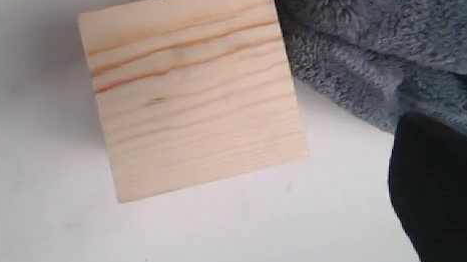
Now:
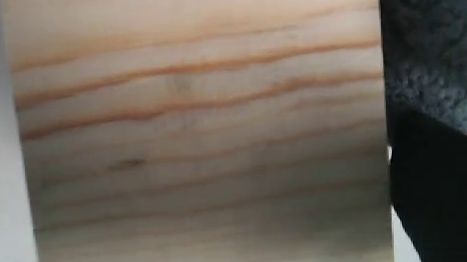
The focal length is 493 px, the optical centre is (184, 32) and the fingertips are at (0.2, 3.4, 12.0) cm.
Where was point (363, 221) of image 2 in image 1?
[286, 117]
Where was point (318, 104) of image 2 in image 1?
[252, 56]
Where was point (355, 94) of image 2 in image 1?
[270, 49]
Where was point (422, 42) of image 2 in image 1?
[302, 15]
